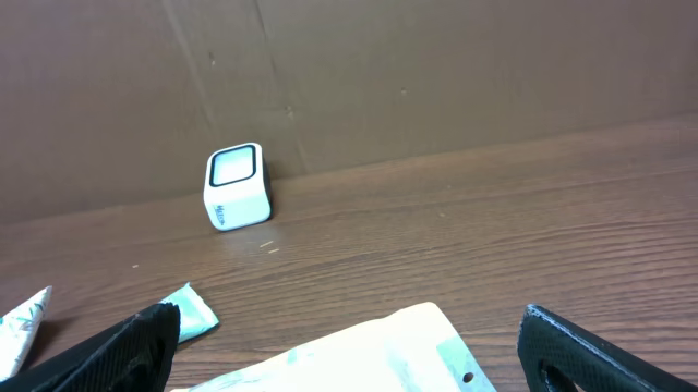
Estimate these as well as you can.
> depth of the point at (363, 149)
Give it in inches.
24.3 in
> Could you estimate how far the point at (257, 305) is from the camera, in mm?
368 mm
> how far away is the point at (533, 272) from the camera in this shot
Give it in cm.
32.5 cm
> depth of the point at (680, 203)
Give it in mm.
365 mm
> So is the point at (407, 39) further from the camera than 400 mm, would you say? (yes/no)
Yes
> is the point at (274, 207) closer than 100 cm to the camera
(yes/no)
Yes
